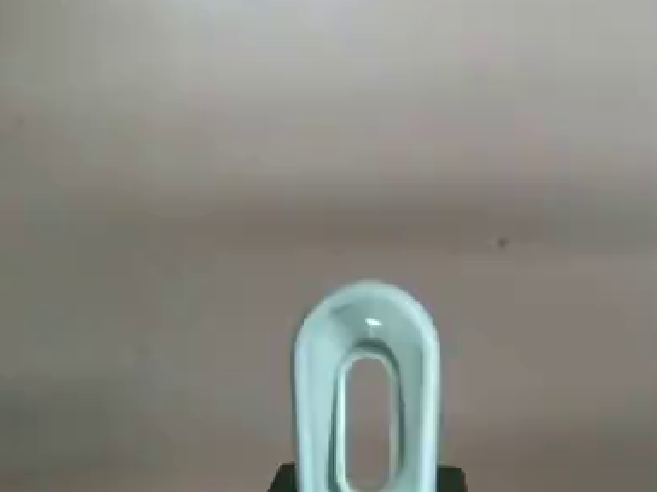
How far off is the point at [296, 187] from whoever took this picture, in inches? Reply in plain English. Its depth is about 15 inches.
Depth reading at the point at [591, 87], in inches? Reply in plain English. Depth: 14 inches.
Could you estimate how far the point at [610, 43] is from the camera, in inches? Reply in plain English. About 14 inches from the camera.
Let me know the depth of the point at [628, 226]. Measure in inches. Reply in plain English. About 14 inches from the camera.
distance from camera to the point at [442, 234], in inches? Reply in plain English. 15 inches, roughly.
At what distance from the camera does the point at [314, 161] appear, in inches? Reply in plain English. 15 inches from the camera.
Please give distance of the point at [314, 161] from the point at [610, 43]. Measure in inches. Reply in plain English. I get 7 inches.
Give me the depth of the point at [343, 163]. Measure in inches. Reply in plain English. Maybe 15 inches.
